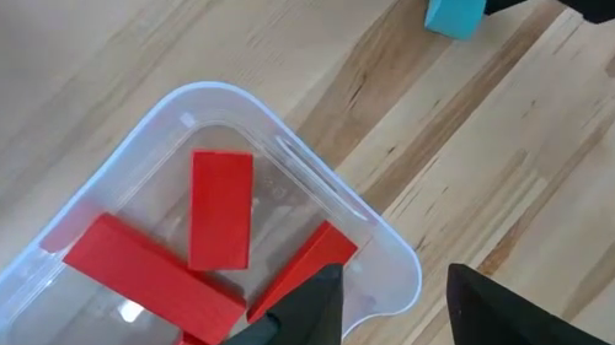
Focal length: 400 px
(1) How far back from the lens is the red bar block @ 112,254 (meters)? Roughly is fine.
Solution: 0.20 m.
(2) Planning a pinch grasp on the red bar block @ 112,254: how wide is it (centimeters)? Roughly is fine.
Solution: 3 cm.
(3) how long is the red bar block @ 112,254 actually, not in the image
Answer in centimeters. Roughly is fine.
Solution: 9 cm.
